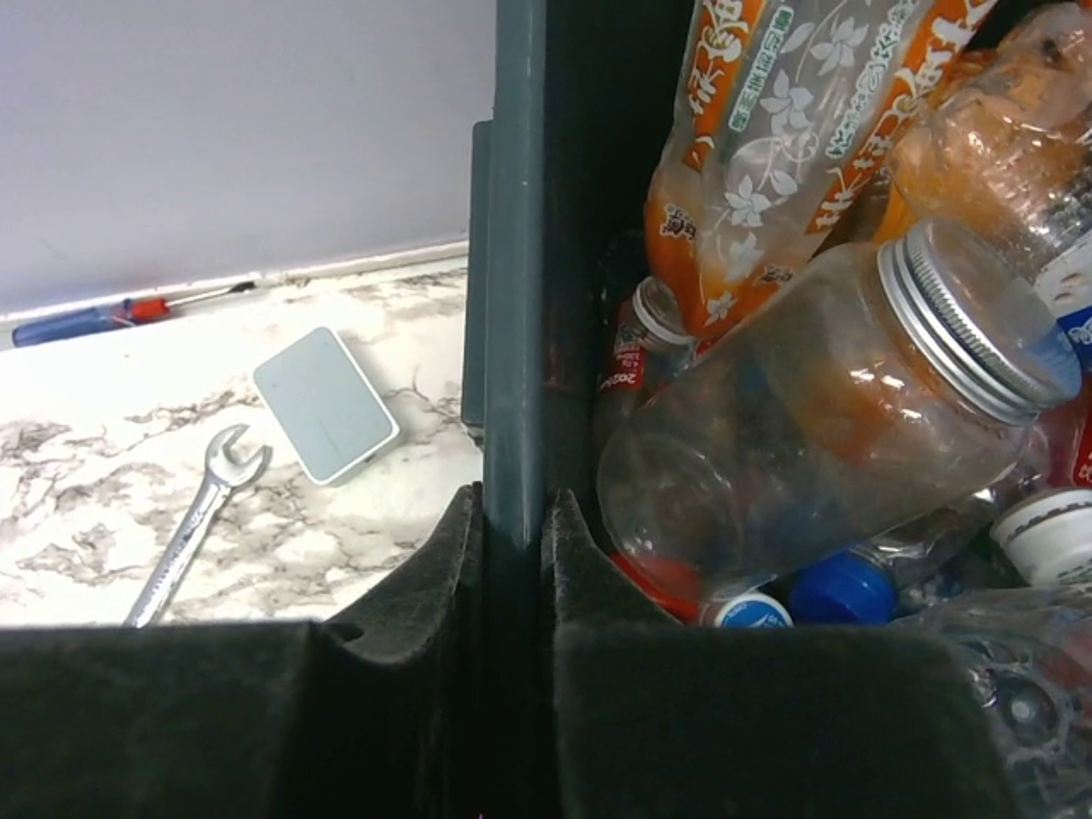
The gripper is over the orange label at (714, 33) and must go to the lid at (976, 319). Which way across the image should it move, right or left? Right.
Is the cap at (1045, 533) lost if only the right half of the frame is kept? No.
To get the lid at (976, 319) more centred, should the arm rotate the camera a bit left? No.
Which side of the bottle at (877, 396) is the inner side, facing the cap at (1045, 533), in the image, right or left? Right.
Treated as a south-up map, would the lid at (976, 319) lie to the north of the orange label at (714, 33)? Yes.
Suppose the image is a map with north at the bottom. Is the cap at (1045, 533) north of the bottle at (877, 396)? Yes.
